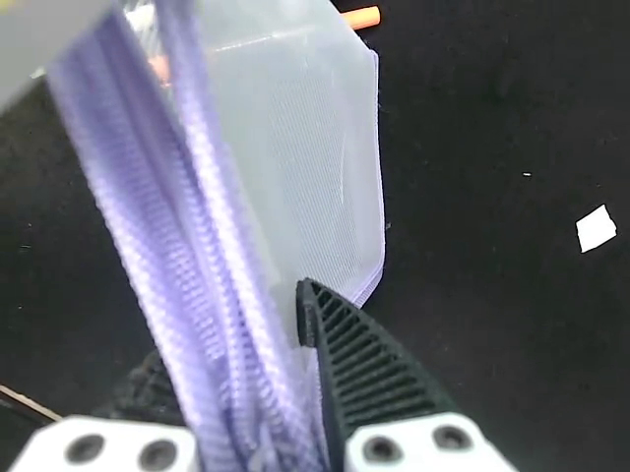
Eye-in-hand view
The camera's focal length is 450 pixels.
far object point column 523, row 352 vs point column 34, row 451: Point column 523, row 352.
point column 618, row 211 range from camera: 27.0 cm.
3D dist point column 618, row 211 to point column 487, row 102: 10.5 cm.
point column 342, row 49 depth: 23.8 cm.
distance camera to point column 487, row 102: 25.6 cm.
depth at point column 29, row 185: 25.0 cm.
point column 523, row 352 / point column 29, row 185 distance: 30.8 cm.
